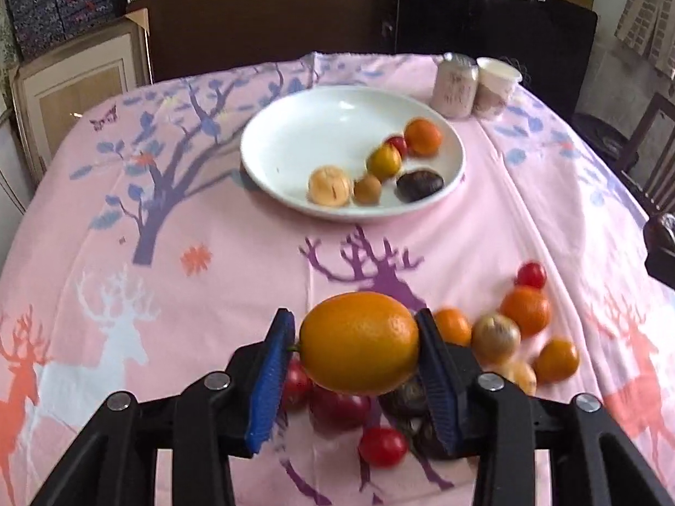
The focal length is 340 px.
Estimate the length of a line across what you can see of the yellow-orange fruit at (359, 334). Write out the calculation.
Actual span ~ 3.5 cm
Endpoints: (355, 395), (363, 291)
Span in pixels = sqrt((363 - 355)**2 + (395 - 291)**2) = 104 px
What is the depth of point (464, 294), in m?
0.284
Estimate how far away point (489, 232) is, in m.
0.332
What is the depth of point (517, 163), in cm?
41.1
